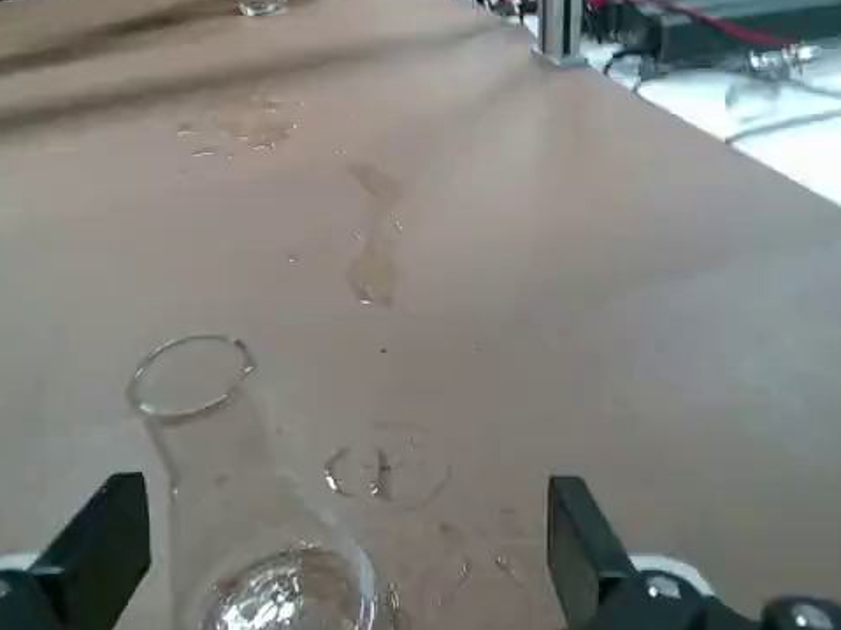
For the TCP to aim directly at the conical flask located at (273,583), the required in-plane correction is 4 cm left and 11 cm down.
Only counting the approach direction, the conical flask located at (273,583) is forward of the fingertip plane by 13 cm.
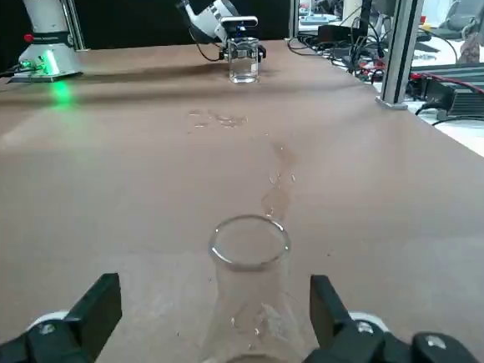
For the TCP to aim directly at the conical flask located at (254,329), the required in-plane correction is 2 cm right and 9 cm down.
Only counting the approach direction, the conical flask located at (254,329) is forward of the fingertip plane by 10 cm.
